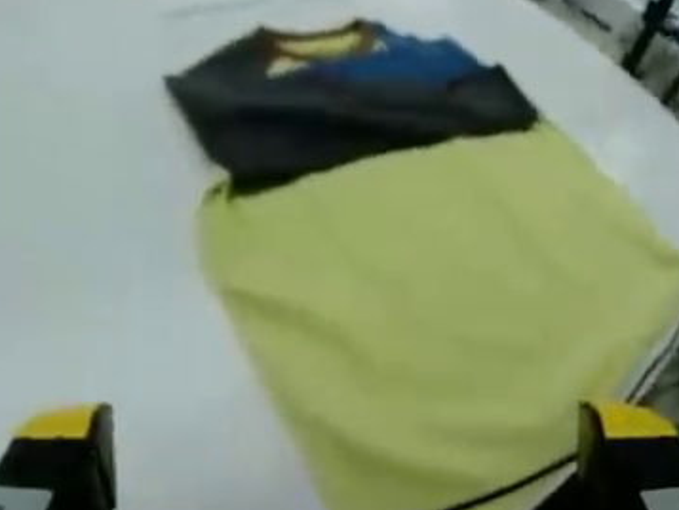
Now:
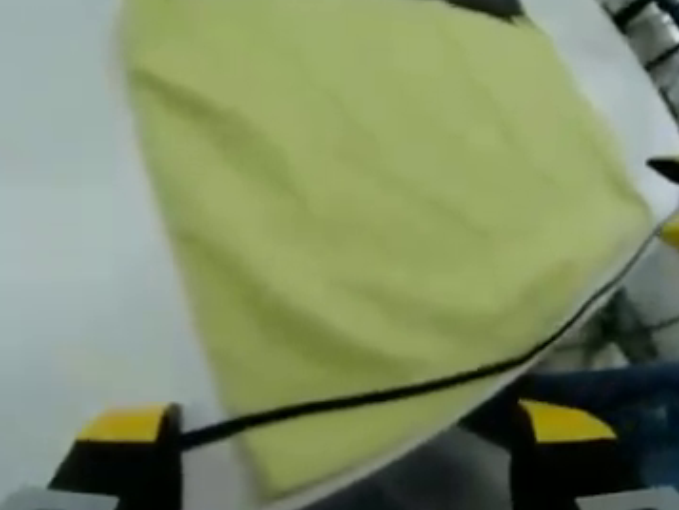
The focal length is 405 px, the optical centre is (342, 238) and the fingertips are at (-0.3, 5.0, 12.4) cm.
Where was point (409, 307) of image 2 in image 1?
[474, 432]
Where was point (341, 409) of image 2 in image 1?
out of view
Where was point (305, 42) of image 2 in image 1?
[356, 229]
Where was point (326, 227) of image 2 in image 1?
[393, 385]
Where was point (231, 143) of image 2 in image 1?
[311, 338]
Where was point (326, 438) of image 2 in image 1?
out of view
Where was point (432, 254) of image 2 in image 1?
[490, 386]
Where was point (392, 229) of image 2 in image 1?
[453, 375]
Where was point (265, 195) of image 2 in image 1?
[347, 374]
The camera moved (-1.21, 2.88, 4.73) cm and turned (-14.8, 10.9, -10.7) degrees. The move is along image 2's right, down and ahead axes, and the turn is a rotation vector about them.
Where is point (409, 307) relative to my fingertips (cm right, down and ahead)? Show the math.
Match in image 1: (474, 432)
Lens distortion: too large to triangulate
Depth by eye ≈ 16.5 cm
Right of the camera = (x − centre x) × depth ÷ focal length = (409 − 342) × 16.5 ÷ 405 = 2.7 cm
Down from the camera = (y − centre y) × depth ÷ focal length = (307 − 238) × 16.5 ÷ 405 = 2.8 cm
Offset = (right, down, depth) − fingertips = (2.7, 2.8, 16.5) − (-0.3, 5.0, 12.4) = (3.0, -2.2, 4.1) cm
Between the fingers? no
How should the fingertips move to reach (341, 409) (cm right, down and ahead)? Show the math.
Match in image 1: out of view, so can't triangulate
Depth by eye ≈ 13.9 cm
Right of the camera ≈ 0.0 cm
Down from the camera ≈ 6.3 cm
Offset = (right, down, depth) − fingertips = (0.0, 6.3, 13.9) − (-0.3, 5.0, 12.4) = (0.3, 1.3, 1.5) cm
Between the fingers? maybe
